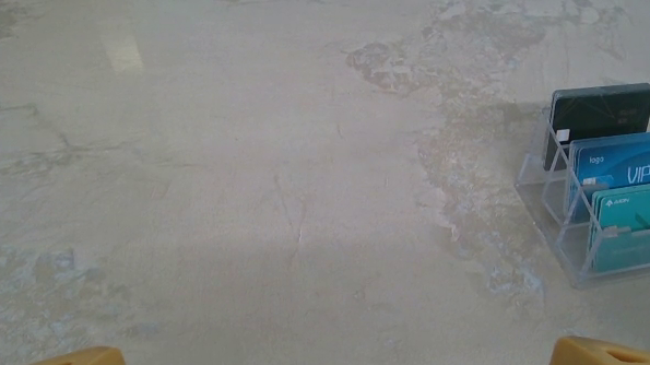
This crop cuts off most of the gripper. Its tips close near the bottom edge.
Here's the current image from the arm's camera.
gripper tip distance to the blue card at pixel 607,163: 29.4 centimetres
the thin credit card at pixel 636,210 sideways correction: 21.1 centimetres to the right
